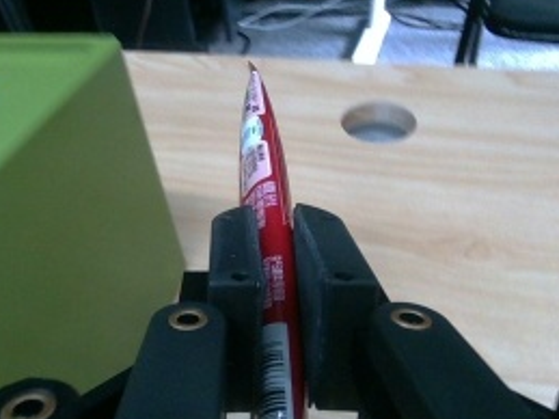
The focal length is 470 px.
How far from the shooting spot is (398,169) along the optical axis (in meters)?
0.299

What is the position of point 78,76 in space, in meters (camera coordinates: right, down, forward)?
(-0.064, -0.042, 0.144)

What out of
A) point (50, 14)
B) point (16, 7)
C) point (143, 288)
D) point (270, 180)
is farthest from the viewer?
point (50, 14)

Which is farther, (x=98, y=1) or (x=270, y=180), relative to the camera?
(x=98, y=1)

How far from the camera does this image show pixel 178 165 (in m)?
0.318

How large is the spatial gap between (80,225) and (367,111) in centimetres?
25.5

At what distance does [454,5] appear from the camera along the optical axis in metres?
1.874

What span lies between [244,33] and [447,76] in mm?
1629

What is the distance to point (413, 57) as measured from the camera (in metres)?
1.615

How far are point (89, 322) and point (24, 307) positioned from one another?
1.39 inches

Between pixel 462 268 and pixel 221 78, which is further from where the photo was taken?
pixel 221 78

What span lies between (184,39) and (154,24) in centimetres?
11.1

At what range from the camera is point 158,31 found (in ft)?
5.154

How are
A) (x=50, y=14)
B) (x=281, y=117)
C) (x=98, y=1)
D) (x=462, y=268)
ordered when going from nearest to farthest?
(x=462, y=268) → (x=281, y=117) → (x=98, y=1) → (x=50, y=14)

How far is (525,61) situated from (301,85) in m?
1.354

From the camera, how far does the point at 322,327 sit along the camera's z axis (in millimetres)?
77

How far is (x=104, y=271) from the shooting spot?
0.545ft

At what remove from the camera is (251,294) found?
0.240 ft

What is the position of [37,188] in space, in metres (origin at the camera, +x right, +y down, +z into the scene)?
(-0.069, -0.006, 0.127)

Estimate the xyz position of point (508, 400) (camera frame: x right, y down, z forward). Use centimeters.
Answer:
(2.5, 2.1, 5.4)

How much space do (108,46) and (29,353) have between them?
104mm

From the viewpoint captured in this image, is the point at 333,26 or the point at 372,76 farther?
the point at 333,26

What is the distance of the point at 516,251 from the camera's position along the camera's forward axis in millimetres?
248
